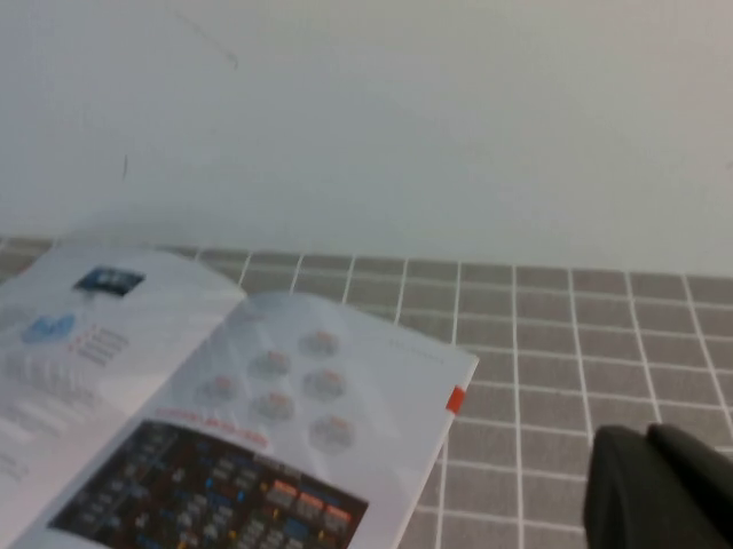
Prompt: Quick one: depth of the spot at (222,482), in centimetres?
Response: 42.5 cm.

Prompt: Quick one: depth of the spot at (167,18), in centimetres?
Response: 51.8 cm.

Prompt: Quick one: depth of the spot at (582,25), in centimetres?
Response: 49.1 cm.

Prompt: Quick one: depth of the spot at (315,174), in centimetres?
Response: 58.6 cm.

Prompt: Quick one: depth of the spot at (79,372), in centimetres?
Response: 51.8 cm.

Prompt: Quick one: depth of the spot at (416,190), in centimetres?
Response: 58.5 cm.

